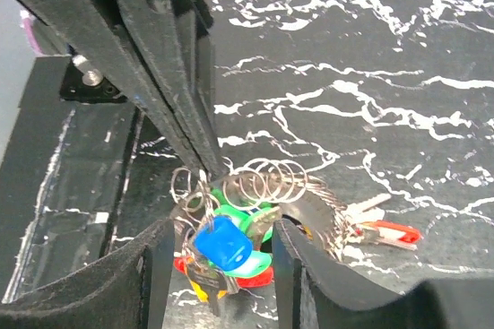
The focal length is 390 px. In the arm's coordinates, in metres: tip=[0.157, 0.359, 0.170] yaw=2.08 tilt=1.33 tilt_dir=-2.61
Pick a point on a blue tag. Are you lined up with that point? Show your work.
Blue tag: at (223, 244)
Going straight down, the gripper lands at: (235, 256)
Error right in the picture ≈ -0.007 m
Error up in the picture ≈ 0.006 m
Picture right, in the arm's axes = (cos(yaw), sin(yaw)) = (cos(2.08), sin(2.08)) = (-0.487, 0.873)
Picture up, in the arm's axes = (-sin(yaw), cos(yaw)) = (-0.873, -0.487)
Move = error right · picture right + error up · picture up = -0.007 · (-0.487, 0.873) + 0.006 · (-0.873, -0.487) = (-0.002, -0.009) m
New position = tip + move = (0.157, 0.359) + (-0.002, -0.009) = (0.155, 0.350) m
Length of the move = √((-0.002)² + (-0.009)²) = 0.009 m
Lined up (within 0.02 m)? 0.009 < 0.02, so yes
